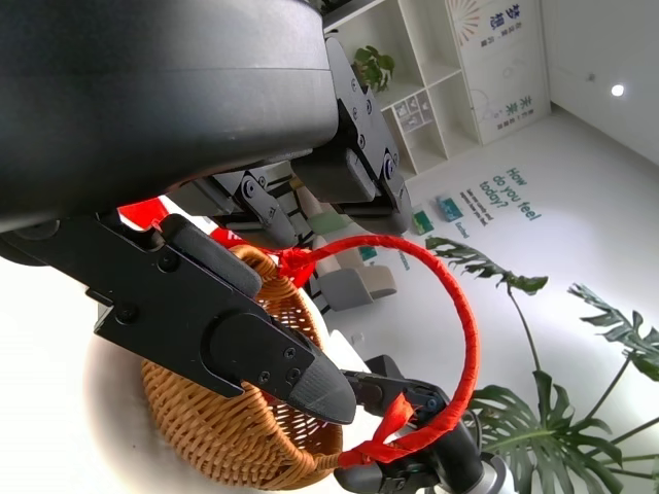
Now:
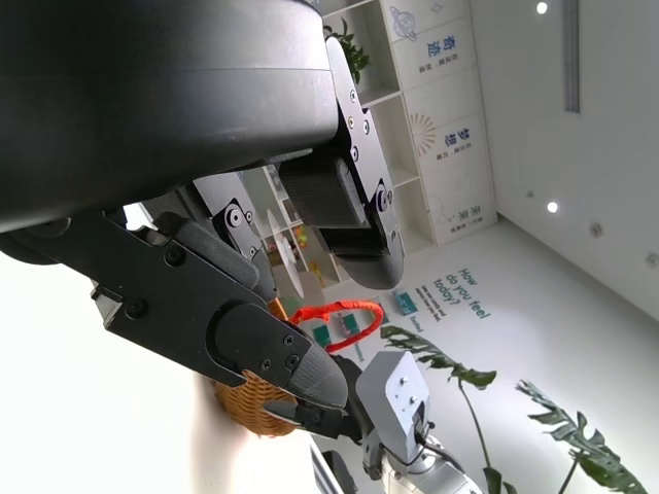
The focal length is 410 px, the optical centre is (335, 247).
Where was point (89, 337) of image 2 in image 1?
hidden
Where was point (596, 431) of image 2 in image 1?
[652, 329]
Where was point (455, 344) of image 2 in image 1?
[502, 247]
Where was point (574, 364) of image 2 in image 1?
[631, 263]
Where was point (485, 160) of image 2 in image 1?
[538, 41]
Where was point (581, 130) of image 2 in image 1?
out of view
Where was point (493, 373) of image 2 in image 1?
[544, 278]
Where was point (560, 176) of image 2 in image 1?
[630, 51]
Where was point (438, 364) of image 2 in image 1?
[486, 273]
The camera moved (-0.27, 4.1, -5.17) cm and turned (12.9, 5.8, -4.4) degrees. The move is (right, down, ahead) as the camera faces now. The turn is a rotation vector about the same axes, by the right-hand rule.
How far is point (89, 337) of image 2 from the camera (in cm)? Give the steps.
Same point in image 1: hidden, so can't triangulate
Depth by eye ≈ 30.1 cm
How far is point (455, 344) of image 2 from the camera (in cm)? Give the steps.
Same point in image 1: (502, 247)
Lens distortion: small
Without the rotation = (502, 247) rotated by (-12.9, -5.8, 4.4) degrees = (455, 351)
Disparity in y = 351 - 344 = 7 px, too small to triangulate
Depth by eye ≈ 325.3 cm
